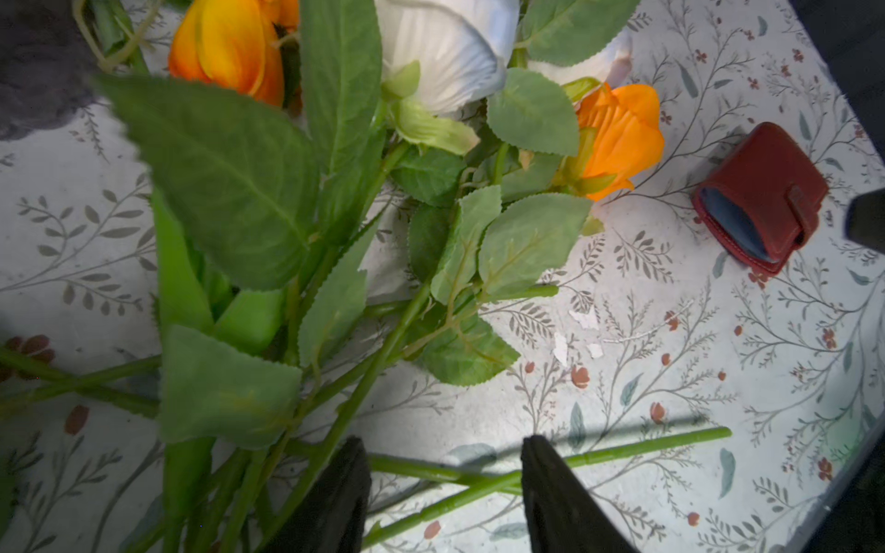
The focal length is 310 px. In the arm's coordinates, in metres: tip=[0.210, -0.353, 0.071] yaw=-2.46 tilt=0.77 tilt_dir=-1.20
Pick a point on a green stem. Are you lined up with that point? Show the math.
Green stem: pixel (496, 482)
Where the gripper would land if lowered vertically: (408, 419)
Offset right in the image ≈ 0.043 m
Offset up in the image ≈ -0.028 m
Image right, in the arm's axes = (cos(yaw), sin(yaw)) = (cos(-2.46), sin(-2.46)) = (-0.777, -0.630)
Image up, in the arm's axes = (-sin(yaw), cos(yaw)) = (0.630, -0.777)
Move = offset right × image right + offset up × image up = 0.043 × (-0.777, -0.630) + (-0.028) × (0.630, -0.777) = (-0.051, -0.005) m
Goal = tip + move = (0.210, -0.353) + (-0.051, -0.005) = (0.159, -0.358) m
Distance to move = √((-0.051)² + (-0.005)²) = 0.051 m
Lined up (within 0.02 m)? 0.051 ≥ 0.02, so no
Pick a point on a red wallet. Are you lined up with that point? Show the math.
Red wallet: pixel (757, 200)
Where the gripper would land if lowered vertically: (408, 419)
Offset right in the image ≈ 0.231 m
Offset up in the image ≈ 0.124 m
Image right, in the arm's axes = (cos(yaw), sin(yaw)) = (cos(-2.46), sin(-2.46)) = (-0.777, -0.630)
Image up, in the arm's axes = (-sin(yaw), cos(yaw)) = (0.630, -0.777)
Move = offset right × image right + offset up × image up = 0.231 × (-0.777, -0.630) + 0.124 × (0.630, -0.777) = (-0.101, -0.242) m
Goal = tip + move = (0.210, -0.353) + (-0.101, -0.242) = (0.109, -0.595) m
Distance to move = √((-0.101)² + (-0.242)²) = 0.262 m
Lined up (within 0.02 m)? 0.262 ≥ 0.02, so no
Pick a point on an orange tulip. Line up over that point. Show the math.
Orange tulip: pixel (222, 50)
Where the gripper would land if lowered vertically: (408, 419)
Offset right in the image ≈ -0.075 m
Offset up in the image ≈ 0.116 m
Image right, in the arm's axes = (cos(yaw), sin(yaw)) = (cos(-2.46), sin(-2.46)) = (-0.777, -0.630)
Image up, in the arm's axes = (-sin(yaw), cos(yaw)) = (0.630, -0.777)
Move = offset right × image right + offset up × image up = -0.075 × (-0.777, -0.630) + 0.116 × (0.630, -0.777) = (0.131, -0.043) m
Goal = tip + move = (0.210, -0.353) + (0.131, -0.043) = (0.341, -0.396) m
Distance to move = √(0.131² + (-0.043)²) = 0.138 m
Lined up already (within 0.02 m)? 0.138 ≥ 0.02, so no
